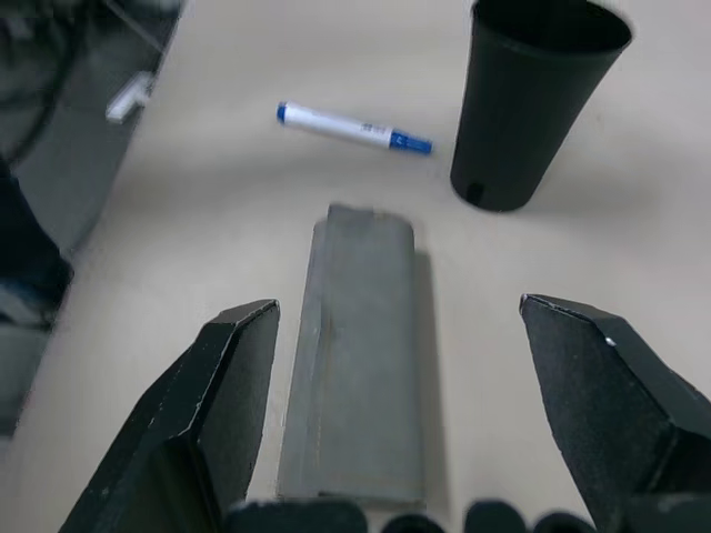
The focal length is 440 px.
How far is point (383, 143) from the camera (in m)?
0.33
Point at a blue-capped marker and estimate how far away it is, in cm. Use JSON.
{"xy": [290, 113], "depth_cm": 34.1}
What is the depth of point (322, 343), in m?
0.20
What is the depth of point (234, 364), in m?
0.07
